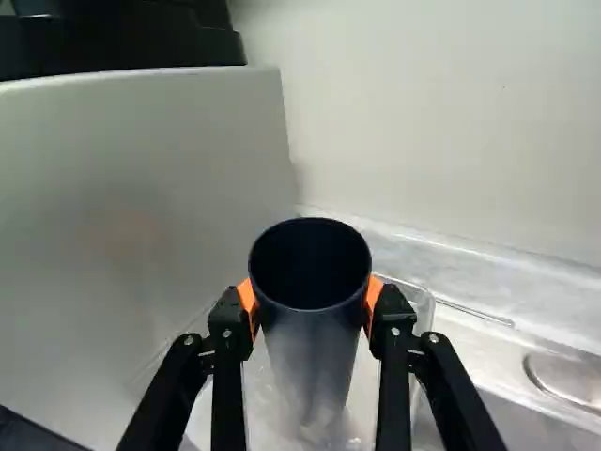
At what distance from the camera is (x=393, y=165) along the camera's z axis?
33.3 cm

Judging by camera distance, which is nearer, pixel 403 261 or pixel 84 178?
pixel 84 178

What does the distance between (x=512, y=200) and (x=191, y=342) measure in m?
0.37

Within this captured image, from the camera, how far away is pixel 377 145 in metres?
0.33

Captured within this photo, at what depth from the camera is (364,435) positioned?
8.90 inches

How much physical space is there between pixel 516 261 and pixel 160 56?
1.506 feet

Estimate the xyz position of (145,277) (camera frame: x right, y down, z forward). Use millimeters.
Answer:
(-143, 38, 194)

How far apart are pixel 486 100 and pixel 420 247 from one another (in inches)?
7.93

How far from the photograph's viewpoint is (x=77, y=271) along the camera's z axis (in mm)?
152

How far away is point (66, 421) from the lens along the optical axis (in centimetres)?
16.1

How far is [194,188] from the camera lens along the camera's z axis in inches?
8.46

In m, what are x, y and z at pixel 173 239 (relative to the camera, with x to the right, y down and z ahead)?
(-0.127, 0.005, 0.209)

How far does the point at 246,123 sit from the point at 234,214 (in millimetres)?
103

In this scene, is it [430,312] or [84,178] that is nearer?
[84,178]

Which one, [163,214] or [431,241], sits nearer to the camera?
[163,214]

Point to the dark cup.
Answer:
(312, 343)

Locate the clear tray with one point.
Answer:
(424, 313)

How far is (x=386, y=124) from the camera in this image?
0.31 meters

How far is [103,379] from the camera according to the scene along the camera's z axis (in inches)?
7.12
